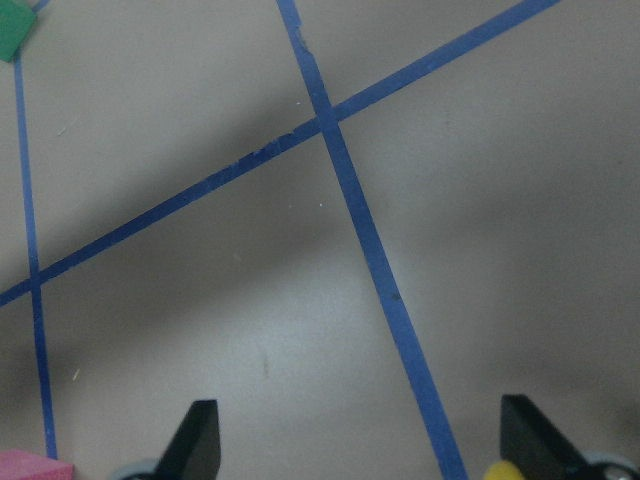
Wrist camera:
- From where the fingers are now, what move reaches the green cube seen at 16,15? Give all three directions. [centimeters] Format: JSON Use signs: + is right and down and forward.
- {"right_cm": -26.5, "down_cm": -22.0, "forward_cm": 23.9}
